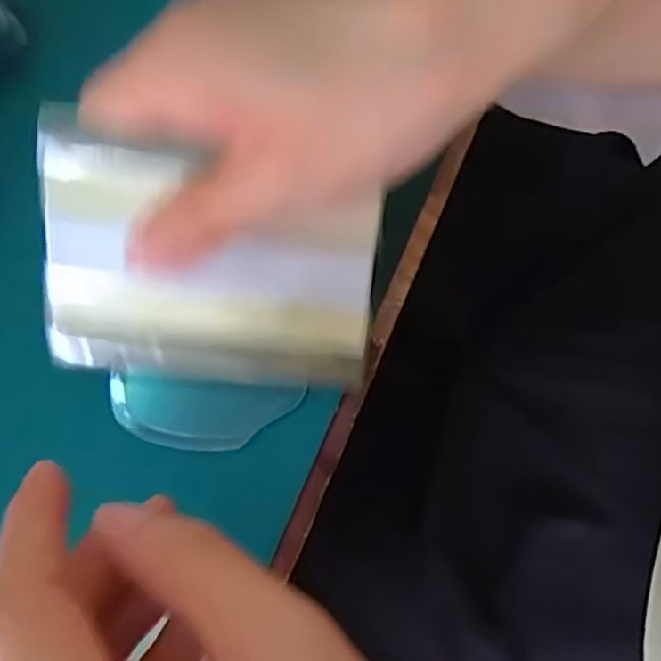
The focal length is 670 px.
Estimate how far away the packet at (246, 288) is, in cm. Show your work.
Endpoints: (43, 227), (380, 227)
Actual span ≈ 10.3 cm
Span in pixels = 380 - 43 = 337 px
Depth = focal length × actual span / span in pixels = 670 × 10.3 / 337 = 20.5 cm
